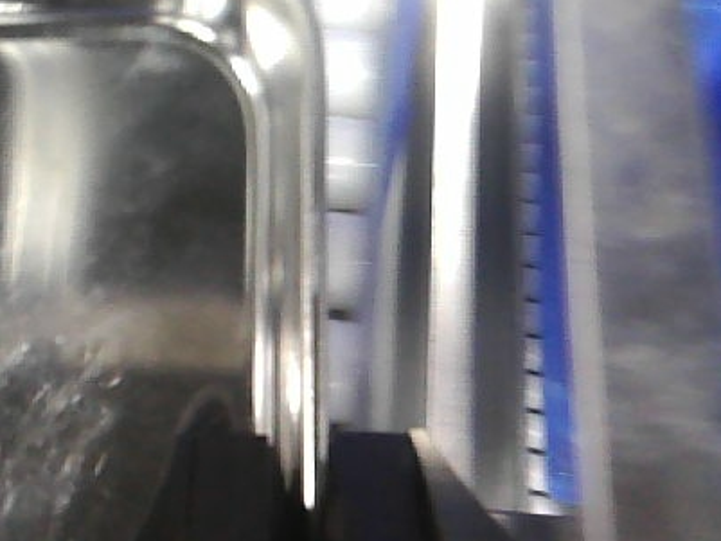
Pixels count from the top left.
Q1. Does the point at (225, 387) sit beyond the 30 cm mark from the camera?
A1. No.

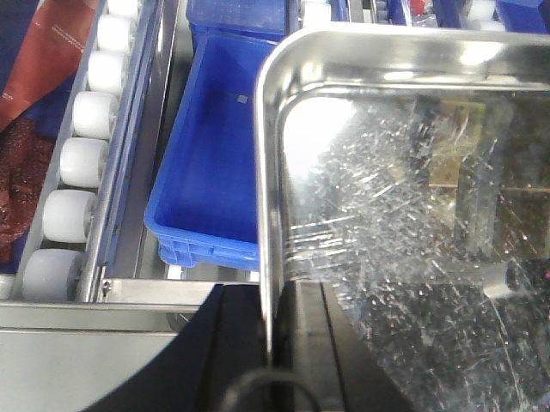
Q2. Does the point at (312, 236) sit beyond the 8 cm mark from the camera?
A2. Yes.

